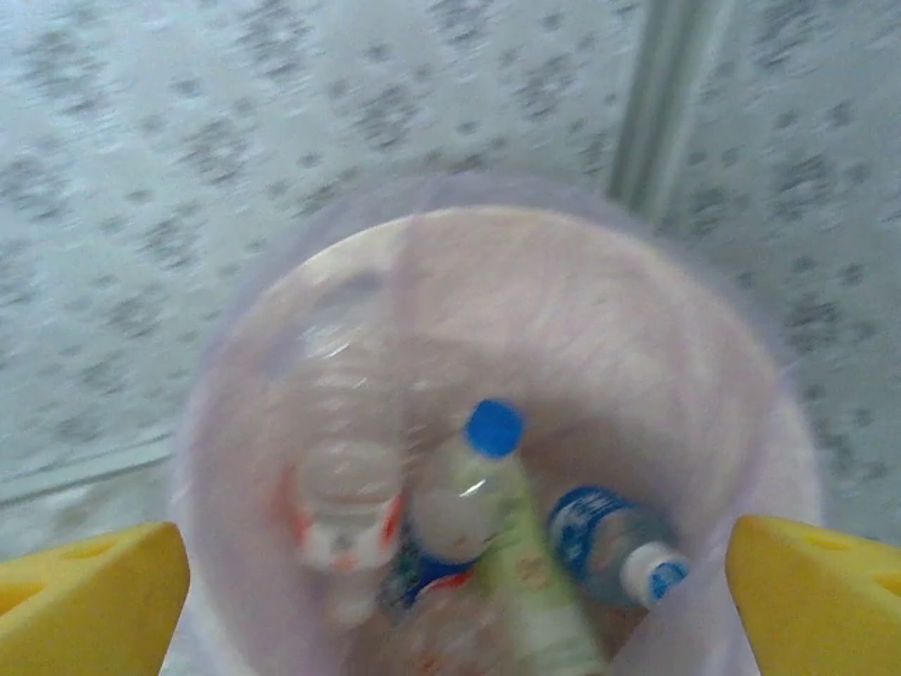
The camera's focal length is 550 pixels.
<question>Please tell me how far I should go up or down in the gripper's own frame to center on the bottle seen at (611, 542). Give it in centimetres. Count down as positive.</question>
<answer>17.3</answer>
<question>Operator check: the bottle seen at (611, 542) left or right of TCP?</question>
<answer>right</answer>
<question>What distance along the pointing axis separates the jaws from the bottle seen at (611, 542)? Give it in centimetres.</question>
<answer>16.9</answer>
